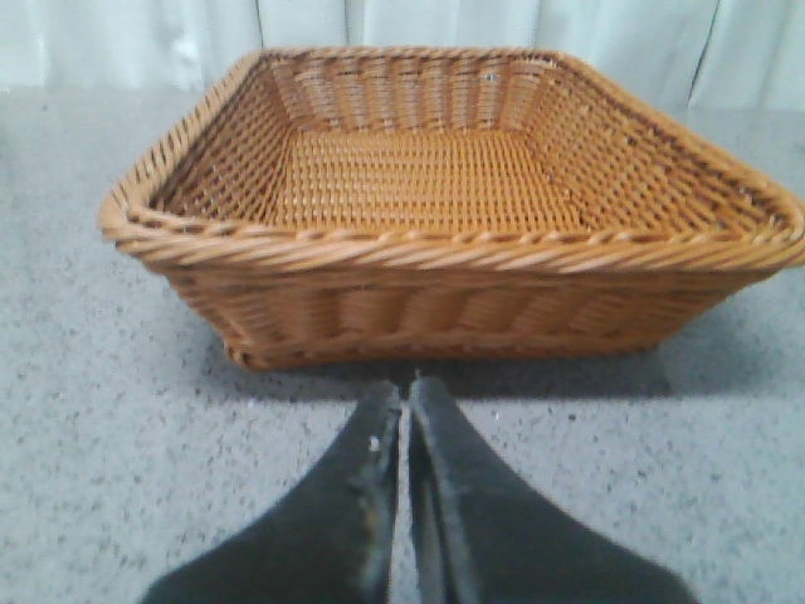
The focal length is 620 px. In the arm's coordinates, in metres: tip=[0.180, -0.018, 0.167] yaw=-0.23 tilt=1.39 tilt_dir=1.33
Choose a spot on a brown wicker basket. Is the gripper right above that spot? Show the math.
Brown wicker basket: pixel (453, 296)
Spot straight below the gripper: below the image
Offset right in the image ≈ 0.019 m
Offset up in the image ≈ 0.089 m
Image right, in the arm's axes = (cos(yaw), sin(yaw)) = (cos(-0.23), sin(-0.23)) = (0.974, -0.228)
Image up, in the arm's axes = (-sin(yaw), cos(yaw)) = (0.228, 0.974)
Move = offset right * image right + offset up * image up = 0.019 * (0.974, -0.228) + 0.089 * (0.228, 0.974) = (0.039, 0.082) m
Target = tip + move = (0.180, -0.018) + (0.039, 0.082) = (0.219, 0.064) m
Length of the move = sqrt(0.039^2 + 0.082^2) = 0.091 m
Lined up (within 0.02 m)? 0.091 >= 0.02, so no
